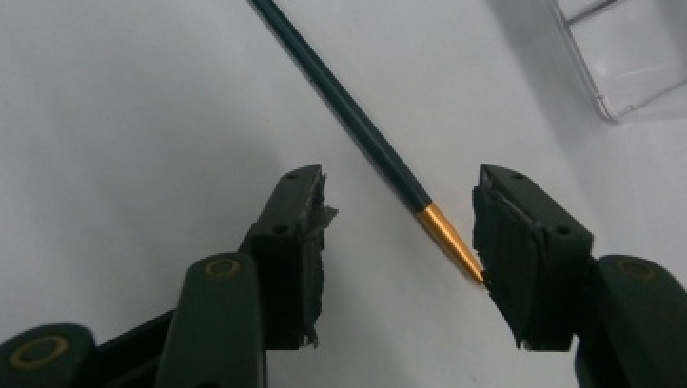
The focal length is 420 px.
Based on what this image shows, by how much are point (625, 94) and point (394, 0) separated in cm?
9.3

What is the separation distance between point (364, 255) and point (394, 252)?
0.44 inches

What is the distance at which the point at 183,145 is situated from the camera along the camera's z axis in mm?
145

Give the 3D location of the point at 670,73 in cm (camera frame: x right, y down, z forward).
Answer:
(12.4, -4.6, 14.8)

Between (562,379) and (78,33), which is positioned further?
(562,379)

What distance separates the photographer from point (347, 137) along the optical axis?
0.483 ft

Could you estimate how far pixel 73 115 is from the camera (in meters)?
0.142

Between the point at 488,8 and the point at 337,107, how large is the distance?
65 millimetres

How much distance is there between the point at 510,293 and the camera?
0.273 ft

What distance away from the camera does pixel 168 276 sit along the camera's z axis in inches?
5.89

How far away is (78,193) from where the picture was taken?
0.477 feet

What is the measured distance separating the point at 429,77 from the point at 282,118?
0.178 feet

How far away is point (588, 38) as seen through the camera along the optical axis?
0.146 m

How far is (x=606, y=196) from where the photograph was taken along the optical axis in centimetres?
15.4

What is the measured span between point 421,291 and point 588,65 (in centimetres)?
10.5

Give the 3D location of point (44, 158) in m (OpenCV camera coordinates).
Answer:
(-0.101, -0.012, 0.144)

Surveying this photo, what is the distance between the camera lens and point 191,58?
142 mm

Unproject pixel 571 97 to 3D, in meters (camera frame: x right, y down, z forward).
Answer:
(0.086, -0.036, 0.149)

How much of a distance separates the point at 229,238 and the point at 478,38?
11.5 cm
